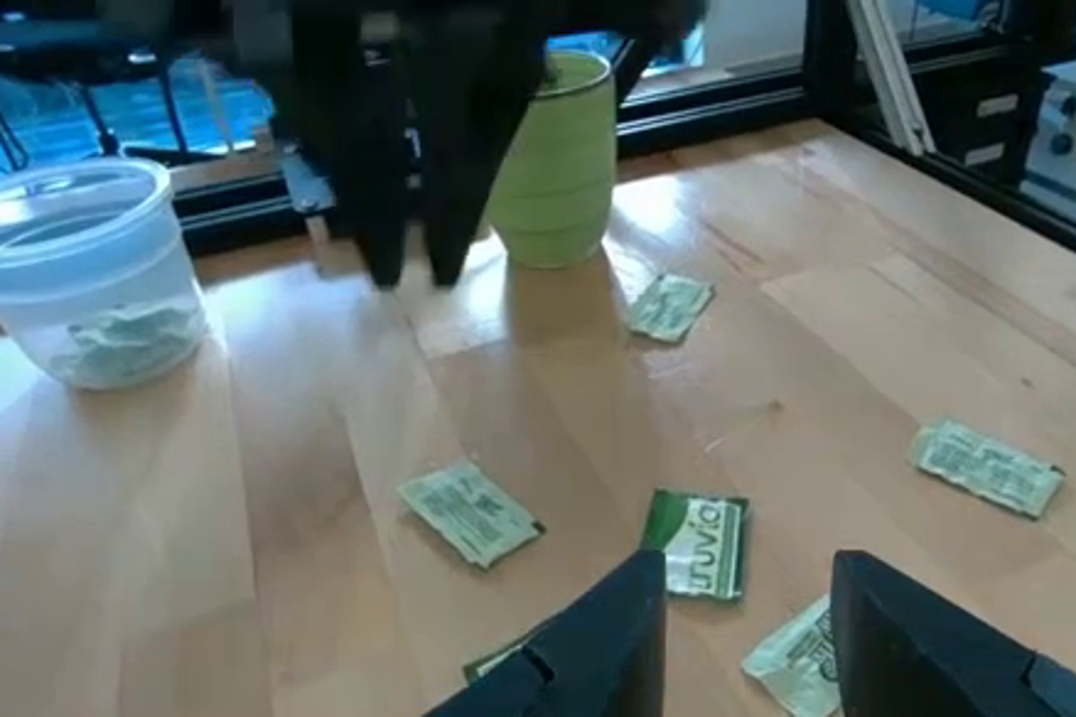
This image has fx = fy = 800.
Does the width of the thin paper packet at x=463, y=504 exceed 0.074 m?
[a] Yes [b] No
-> b
